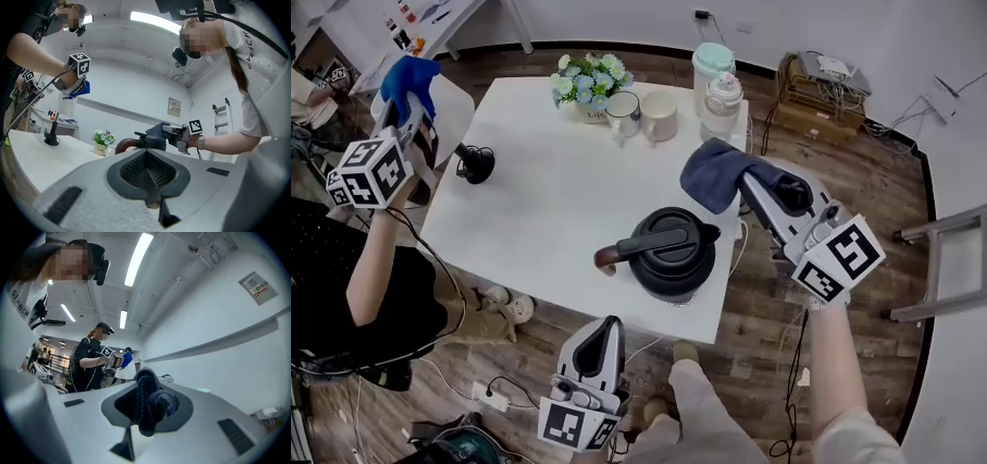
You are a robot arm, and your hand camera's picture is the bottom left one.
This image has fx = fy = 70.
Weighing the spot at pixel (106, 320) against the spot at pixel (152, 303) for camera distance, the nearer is the spot at pixel (152, 303).
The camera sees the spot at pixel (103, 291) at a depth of 1.87 m.
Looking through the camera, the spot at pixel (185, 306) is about 1.56 m away.
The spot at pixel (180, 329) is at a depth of 1.72 m.
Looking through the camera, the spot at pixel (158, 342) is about 2.80 m away.
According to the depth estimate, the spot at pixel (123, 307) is 2.75 m from the camera.
